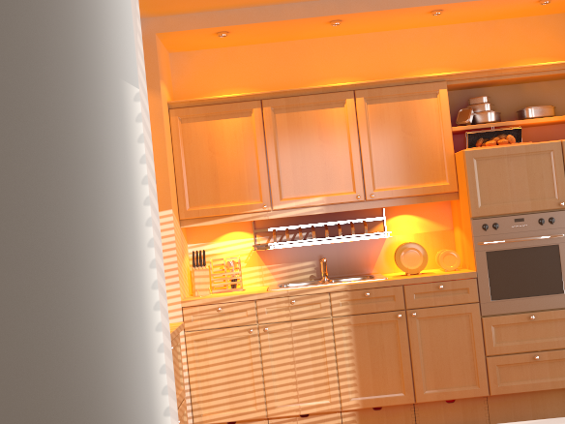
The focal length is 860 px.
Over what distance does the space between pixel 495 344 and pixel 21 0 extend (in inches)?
163

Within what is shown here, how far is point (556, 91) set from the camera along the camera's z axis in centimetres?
581

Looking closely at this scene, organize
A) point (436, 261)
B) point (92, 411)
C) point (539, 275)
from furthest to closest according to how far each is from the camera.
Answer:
point (436, 261)
point (539, 275)
point (92, 411)

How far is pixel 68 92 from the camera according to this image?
168cm

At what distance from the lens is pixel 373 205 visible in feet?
18.1

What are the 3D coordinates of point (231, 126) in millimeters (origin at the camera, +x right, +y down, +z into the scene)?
(-327, -551, 5510)

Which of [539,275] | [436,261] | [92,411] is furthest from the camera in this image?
[436,261]

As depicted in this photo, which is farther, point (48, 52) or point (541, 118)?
point (541, 118)

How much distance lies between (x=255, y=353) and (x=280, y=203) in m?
0.96

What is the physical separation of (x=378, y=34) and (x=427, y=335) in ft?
6.78

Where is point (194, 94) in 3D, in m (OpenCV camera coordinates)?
(-0.60, -0.80, 5.84)

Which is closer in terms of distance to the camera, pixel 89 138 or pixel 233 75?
pixel 89 138

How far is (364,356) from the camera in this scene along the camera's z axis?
521 centimetres

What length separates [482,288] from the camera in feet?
17.1

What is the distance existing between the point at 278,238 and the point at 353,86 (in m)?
1.14

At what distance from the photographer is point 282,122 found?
18.1ft

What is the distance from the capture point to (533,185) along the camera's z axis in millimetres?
5216

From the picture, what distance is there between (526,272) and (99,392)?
3.98 metres

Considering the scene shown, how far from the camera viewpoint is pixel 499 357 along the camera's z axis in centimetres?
519

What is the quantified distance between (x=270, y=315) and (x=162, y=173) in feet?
3.55

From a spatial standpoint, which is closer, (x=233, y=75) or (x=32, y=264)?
(x=32, y=264)

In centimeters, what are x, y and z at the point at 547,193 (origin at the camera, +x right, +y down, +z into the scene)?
(161, -12, 521)

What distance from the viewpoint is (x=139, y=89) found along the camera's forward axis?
1.68 meters
